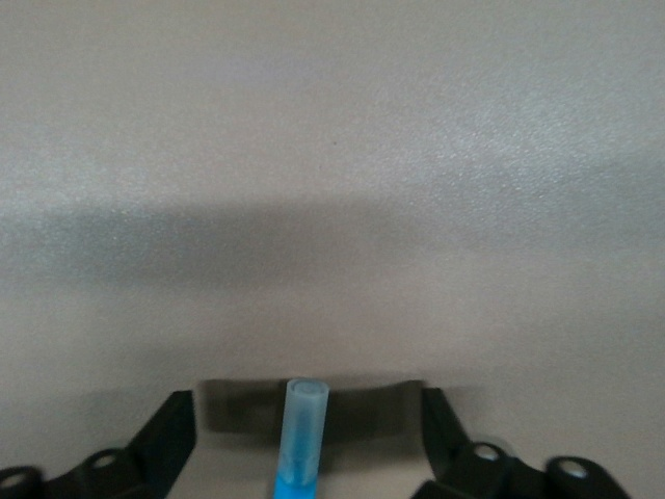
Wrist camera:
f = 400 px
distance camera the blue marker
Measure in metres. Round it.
0.14 m
